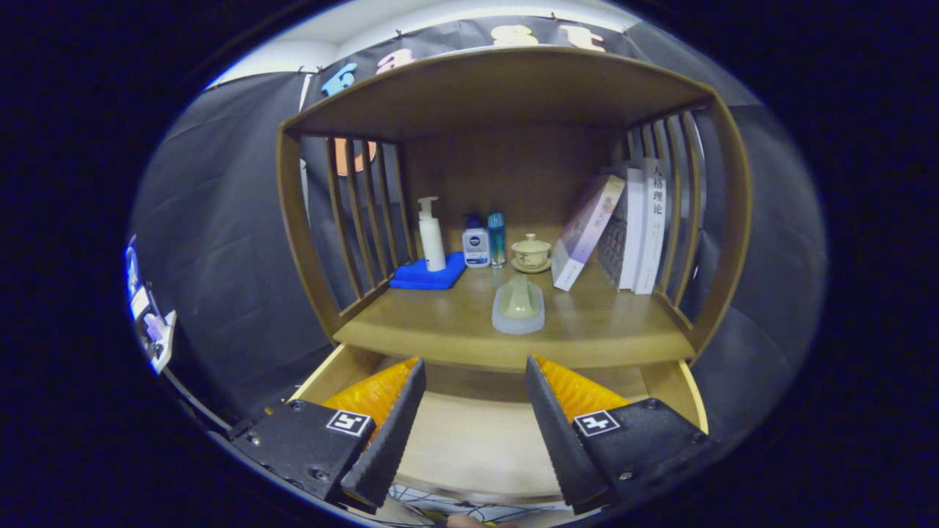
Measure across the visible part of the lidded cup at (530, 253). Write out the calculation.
Physical size ~ 7.6 cm
Edge pixels: (511, 253), (549, 253)
Size in pixels = 549 - 511 = 38 px
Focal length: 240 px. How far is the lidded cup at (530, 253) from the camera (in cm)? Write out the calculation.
Distance = focal length * physical size / size in pixels = 240 * 7.6 / 38 = 48.0 cm
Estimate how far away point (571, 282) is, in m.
0.39
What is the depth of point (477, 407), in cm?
30.9
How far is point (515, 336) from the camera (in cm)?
30.0
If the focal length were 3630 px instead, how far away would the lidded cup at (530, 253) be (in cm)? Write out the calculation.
Distance = focal length * physical size / size in pixels = 3630 * 7.6 / 38 = 726.0 cm
